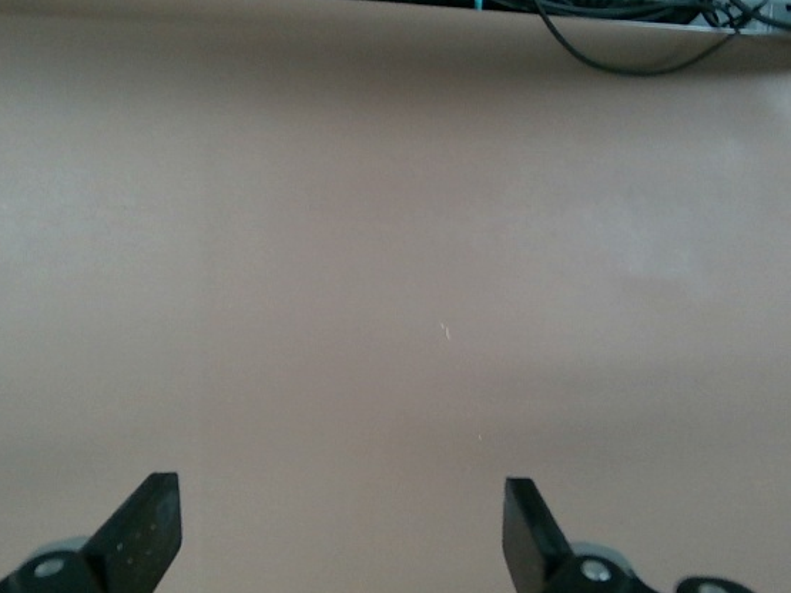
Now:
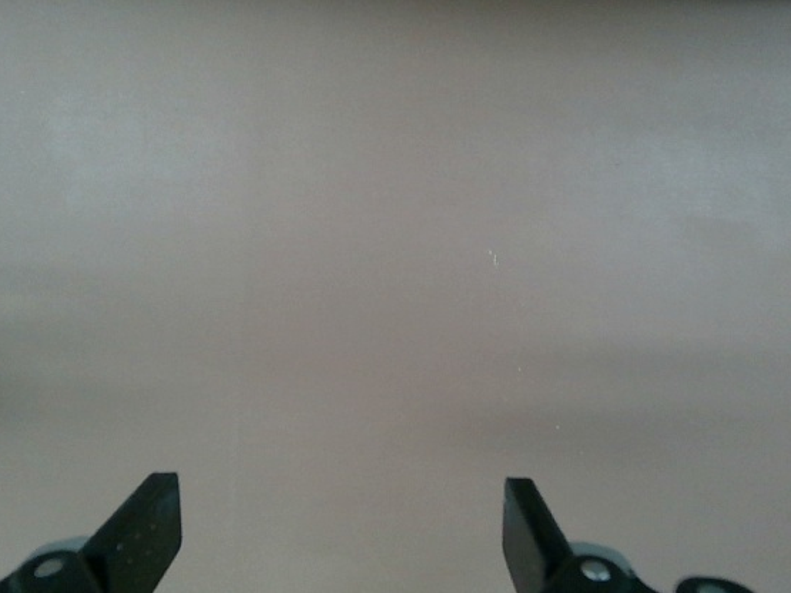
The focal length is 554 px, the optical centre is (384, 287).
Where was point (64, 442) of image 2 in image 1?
[18, 553]
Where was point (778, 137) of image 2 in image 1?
[696, 201]
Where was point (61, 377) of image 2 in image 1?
[15, 483]
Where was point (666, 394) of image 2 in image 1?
[622, 448]
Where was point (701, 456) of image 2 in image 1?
[662, 506]
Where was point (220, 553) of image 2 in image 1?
out of view
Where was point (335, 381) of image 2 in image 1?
[300, 463]
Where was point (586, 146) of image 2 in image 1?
[525, 219]
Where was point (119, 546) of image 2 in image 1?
on the gripper
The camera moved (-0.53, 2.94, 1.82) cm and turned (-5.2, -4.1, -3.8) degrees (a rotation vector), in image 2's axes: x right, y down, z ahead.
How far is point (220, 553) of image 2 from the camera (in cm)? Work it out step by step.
In image 1: out of view, so can't triangulate
Estimated depth ≈ 61.6 cm
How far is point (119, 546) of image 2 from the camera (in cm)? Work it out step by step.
In image 1: it moves with the camera, so can't triangulate
Estimated depth ≈ 11.5 cm
